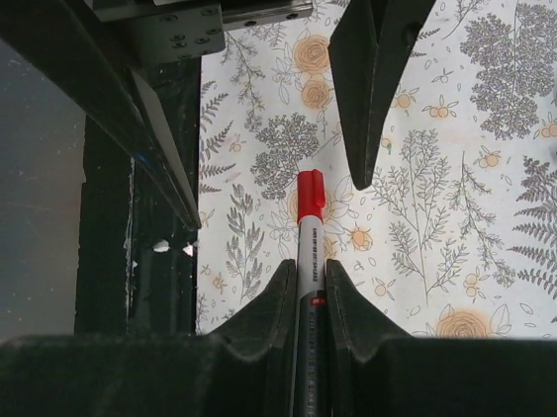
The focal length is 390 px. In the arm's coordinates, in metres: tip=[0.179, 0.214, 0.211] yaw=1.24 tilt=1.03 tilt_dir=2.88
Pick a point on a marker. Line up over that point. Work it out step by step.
Marker: at (311, 408)
Where the gripper would land: (313, 267)
Error right in the picture ~ 0.006 m
Error up in the picture ~ -0.035 m
Picture right, in the arm's axes = (cos(yaw), sin(yaw)) = (cos(1.24), sin(1.24)) = (0.325, 0.946)
Picture up, in the arm's axes = (-sin(yaw), cos(yaw)) = (-0.946, 0.325)
Move = error right * picture right + error up * picture up = 0.006 * (0.325, 0.946) + (-0.035) * (-0.946, 0.325) = (0.035, -0.006) m
Target = tip + move = (0.179, 0.214) + (0.035, -0.006) = (0.214, 0.208) m
Distance to move = sqrt(0.035**2 + (-0.006)**2) = 0.036 m
Lined up before the move (within 0.02 m)? 0.036 >= 0.02, so no
